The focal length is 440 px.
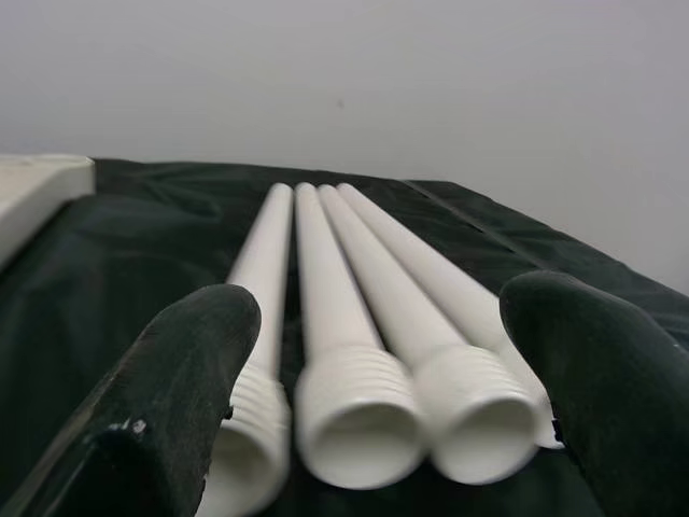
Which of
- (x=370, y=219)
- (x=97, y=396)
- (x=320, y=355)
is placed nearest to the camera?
(x=97, y=396)

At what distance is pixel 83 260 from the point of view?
284 mm

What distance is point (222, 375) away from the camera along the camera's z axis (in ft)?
0.25

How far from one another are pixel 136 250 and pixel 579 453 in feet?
1.02

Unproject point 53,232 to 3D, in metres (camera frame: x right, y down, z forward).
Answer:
(-0.222, -0.015, 0.333)

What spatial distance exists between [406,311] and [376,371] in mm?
71

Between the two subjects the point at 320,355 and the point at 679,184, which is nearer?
the point at 320,355

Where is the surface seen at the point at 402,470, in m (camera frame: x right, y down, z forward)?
(0.023, 0.083, 0.164)

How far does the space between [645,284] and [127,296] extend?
0.43m

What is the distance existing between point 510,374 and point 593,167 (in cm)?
78.0

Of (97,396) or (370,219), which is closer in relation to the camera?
(97,396)

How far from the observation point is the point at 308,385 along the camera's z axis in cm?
16.9

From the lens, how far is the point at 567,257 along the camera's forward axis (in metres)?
0.44

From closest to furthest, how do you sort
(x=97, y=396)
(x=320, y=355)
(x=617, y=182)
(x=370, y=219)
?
(x=97, y=396), (x=320, y=355), (x=370, y=219), (x=617, y=182)

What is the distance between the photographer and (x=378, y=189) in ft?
2.06

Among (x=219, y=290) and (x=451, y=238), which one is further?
(x=451, y=238)

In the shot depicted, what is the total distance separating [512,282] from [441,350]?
94mm

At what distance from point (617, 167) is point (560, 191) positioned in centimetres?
12.2

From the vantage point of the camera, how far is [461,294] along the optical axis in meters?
0.26

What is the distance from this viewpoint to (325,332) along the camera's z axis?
7.84 inches

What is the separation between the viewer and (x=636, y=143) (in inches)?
31.85

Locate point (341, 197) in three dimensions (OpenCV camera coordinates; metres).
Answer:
(0.000, -0.059, 0.471)

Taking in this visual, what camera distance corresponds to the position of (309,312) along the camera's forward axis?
0.758 feet
